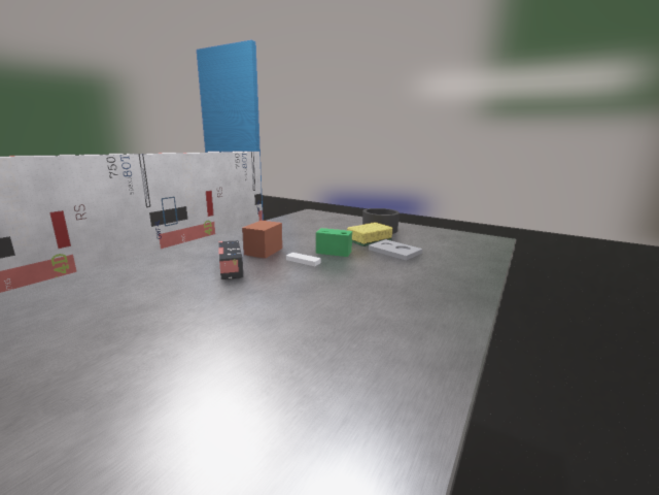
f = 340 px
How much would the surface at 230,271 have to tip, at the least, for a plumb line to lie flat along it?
~0°

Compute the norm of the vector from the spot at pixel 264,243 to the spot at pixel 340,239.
~15 cm

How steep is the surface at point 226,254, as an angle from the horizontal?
~1°

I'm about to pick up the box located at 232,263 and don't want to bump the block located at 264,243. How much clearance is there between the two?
~2 cm

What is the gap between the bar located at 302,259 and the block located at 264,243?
~4 cm

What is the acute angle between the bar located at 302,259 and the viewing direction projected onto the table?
~61°

